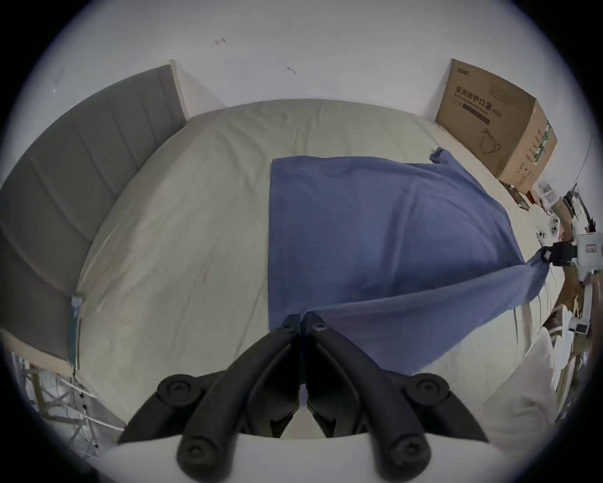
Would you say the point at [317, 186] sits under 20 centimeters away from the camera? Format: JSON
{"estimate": false}
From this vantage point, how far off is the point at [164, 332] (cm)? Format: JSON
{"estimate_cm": 17.0}
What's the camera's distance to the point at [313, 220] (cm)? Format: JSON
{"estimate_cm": 26.9}
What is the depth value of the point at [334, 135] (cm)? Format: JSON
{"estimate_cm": 44.0}
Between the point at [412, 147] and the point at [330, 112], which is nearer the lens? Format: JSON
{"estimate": "point at [412, 147]"}
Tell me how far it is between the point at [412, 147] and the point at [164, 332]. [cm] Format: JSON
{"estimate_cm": 72.1}
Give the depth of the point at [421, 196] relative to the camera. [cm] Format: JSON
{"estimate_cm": 30.9}
